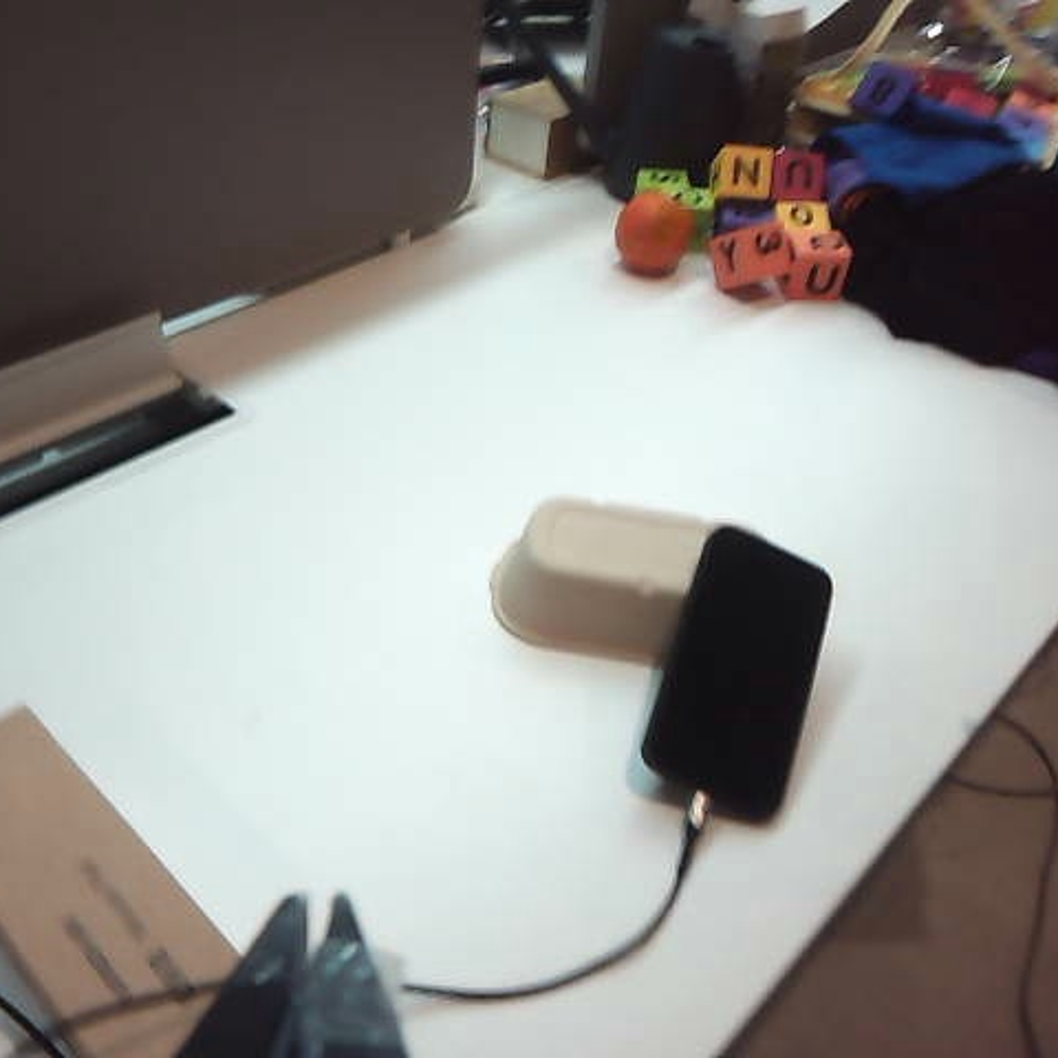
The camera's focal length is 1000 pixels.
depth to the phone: 22.1 inches
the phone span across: 3.3 inches
